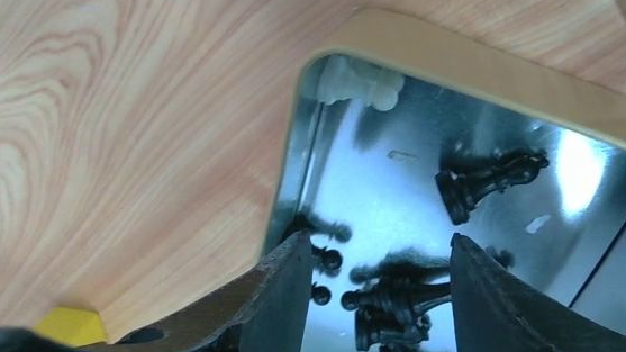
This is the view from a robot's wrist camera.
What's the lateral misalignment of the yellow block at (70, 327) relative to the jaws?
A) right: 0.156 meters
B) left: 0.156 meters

B) left: 0.156 meters

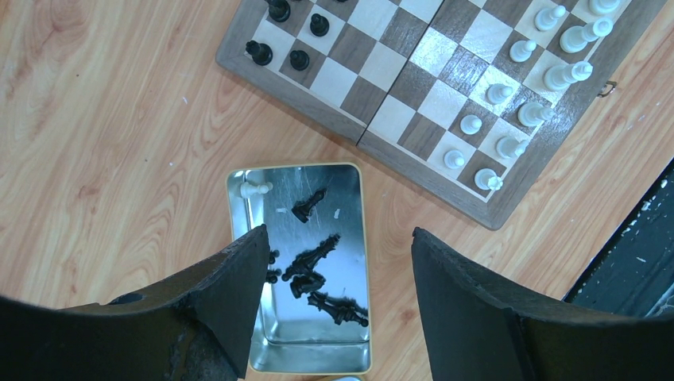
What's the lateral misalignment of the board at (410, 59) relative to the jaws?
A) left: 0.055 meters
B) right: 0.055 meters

B) right: 0.055 meters

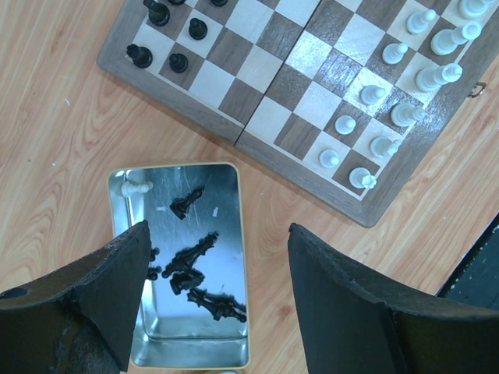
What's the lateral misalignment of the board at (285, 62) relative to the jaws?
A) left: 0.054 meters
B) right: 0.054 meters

B) right: 0.054 meters

